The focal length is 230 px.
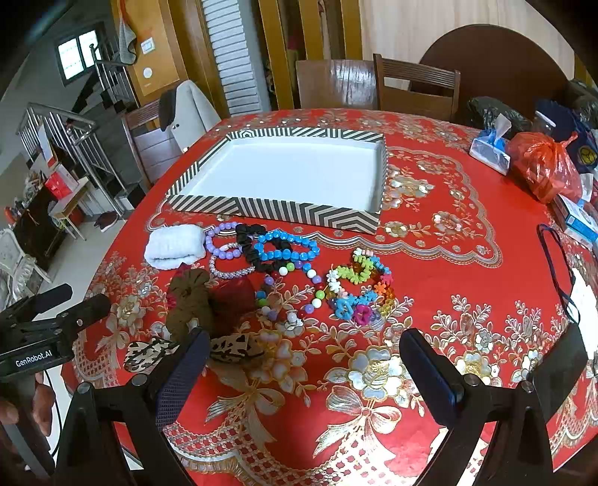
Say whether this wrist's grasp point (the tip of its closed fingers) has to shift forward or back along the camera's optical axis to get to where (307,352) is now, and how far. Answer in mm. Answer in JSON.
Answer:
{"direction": "forward", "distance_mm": 69}

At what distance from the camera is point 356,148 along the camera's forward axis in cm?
38.5

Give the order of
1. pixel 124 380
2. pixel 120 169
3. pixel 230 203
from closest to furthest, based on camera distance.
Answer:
pixel 124 380 → pixel 230 203 → pixel 120 169

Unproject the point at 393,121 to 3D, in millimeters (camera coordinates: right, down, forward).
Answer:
(239, -373, 479)

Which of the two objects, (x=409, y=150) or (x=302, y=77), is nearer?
(x=409, y=150)

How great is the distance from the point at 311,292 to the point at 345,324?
0.05m

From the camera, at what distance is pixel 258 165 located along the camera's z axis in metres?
0.38

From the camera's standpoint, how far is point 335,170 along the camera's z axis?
0.35 m

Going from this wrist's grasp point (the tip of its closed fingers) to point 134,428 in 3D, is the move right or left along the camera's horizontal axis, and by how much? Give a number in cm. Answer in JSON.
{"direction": "left", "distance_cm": 4.9}

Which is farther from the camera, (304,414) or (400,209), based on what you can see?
(400,209)

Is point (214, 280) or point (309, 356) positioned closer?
point (309, 356)

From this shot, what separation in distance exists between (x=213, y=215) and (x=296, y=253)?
162 millimetres

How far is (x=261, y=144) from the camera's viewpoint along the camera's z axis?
17.12 inches

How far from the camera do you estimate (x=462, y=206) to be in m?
0.28

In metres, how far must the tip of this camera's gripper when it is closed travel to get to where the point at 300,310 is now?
0.09

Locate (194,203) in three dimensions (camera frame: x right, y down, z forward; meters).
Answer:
(-0.160, -0.091, 0.310)

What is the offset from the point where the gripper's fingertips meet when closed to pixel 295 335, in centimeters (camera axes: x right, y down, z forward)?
(-0.7, 2.9, 8.0)

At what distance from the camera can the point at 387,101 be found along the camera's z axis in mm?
720

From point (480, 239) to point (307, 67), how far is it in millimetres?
991

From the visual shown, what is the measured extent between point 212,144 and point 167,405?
1.918 ft

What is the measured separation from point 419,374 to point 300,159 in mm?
383

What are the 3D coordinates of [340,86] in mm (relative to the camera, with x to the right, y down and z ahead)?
(169, -778, 776)

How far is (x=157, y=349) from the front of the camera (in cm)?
17.5

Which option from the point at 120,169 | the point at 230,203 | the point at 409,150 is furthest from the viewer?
the point at 120,169

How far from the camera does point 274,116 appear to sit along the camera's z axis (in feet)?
1.82

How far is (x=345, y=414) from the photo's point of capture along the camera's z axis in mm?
163

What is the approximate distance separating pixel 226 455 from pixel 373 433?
5.13 inches
